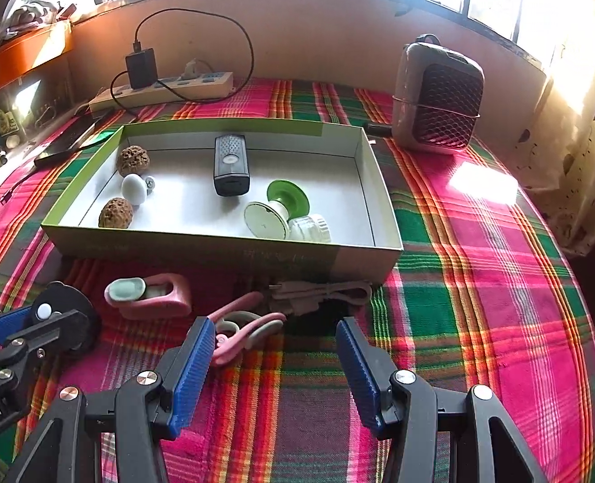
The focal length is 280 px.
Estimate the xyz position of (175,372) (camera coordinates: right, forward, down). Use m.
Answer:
(-0.038, 0.074, 0.041)

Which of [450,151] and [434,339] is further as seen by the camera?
[450,151]

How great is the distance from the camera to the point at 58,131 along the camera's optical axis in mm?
325

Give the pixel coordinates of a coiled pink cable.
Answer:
(320, 296)

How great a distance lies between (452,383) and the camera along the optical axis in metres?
0.129

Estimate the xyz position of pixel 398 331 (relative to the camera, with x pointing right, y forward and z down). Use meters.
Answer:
(0.060, 0.150, 0.052)

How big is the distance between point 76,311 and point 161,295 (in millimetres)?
51

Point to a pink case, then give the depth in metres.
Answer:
(153,296), 0.130 metres

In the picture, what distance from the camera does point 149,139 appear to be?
0.241m

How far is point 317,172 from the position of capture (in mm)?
241

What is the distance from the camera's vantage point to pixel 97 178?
19.8cm

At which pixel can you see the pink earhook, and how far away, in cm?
(243, 330), 12.9 cm

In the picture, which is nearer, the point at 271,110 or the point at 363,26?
the point at 271,110

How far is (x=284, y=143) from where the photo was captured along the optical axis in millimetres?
252

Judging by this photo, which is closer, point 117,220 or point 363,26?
point 117,220

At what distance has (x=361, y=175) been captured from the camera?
0.236 meters

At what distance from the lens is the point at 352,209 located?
0.214 metres

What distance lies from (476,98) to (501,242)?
0.559 feet

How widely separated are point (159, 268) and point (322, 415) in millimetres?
130

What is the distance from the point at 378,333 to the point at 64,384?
18.9 cm
